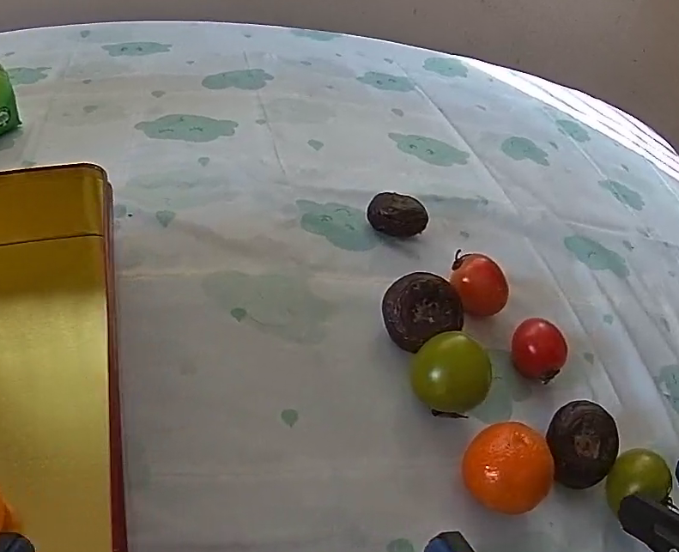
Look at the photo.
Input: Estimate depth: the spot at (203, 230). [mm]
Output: The spot at (203, 230) sits about 290 mm away.
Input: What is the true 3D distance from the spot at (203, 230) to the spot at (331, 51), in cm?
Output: About 35 cm apart.
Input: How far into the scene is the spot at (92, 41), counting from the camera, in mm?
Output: Somewhere near 478 mm.
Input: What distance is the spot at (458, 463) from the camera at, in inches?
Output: Roughly 9 in.
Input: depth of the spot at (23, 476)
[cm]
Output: I'd estimate 17 cm.
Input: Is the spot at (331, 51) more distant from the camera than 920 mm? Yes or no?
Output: No
